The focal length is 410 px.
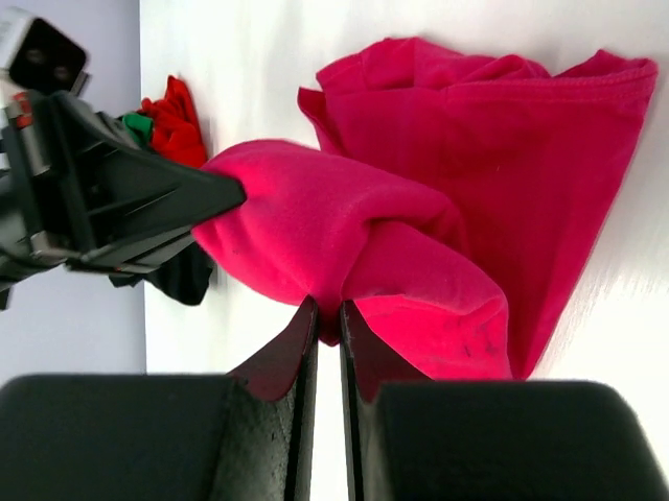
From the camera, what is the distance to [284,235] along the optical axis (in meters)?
0.178

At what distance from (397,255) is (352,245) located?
0.087 ft

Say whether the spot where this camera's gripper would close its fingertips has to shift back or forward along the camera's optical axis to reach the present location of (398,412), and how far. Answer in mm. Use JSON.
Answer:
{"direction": "back", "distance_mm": 112}

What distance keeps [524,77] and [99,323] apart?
2.635 feet

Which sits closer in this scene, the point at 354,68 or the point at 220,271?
the point at 354,68

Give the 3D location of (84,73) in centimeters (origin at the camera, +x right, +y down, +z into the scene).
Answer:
(-16.6, -11.7, 26.7)

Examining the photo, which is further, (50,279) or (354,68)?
(50,279)

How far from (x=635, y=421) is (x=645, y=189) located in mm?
216

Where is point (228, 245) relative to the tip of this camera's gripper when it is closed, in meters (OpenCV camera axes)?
(-0.052, -0.020, 0.061)

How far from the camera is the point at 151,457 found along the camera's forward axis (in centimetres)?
2.9

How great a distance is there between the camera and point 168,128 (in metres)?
0.501

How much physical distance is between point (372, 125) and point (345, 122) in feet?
0.089

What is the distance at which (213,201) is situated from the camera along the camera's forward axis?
21.6 centimetres

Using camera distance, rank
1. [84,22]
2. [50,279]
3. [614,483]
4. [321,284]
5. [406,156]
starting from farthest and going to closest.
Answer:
[50,279] → [84,22] → [406,156] → [321,284] → [614,483]

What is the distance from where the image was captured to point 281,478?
6.7 centimetres

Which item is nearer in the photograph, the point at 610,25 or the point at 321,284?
the point at 321,284

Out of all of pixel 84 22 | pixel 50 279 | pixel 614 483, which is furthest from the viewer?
pixel 50 279

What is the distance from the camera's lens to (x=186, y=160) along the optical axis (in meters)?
0.489

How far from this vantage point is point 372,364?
0.082 m

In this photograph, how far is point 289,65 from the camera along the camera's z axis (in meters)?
0.375

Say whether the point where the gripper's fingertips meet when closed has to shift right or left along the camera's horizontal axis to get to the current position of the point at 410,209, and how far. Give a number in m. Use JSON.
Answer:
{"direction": "right", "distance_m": 0.038}

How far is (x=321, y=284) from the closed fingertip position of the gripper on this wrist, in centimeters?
0.6

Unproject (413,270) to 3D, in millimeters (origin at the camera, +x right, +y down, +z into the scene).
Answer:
(34, 9, 182)

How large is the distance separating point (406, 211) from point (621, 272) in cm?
12.2

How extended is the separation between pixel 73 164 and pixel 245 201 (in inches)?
3.68

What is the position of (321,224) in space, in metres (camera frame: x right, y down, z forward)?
(-0.006, -0.010, 0.167)

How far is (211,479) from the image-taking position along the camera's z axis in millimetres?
35
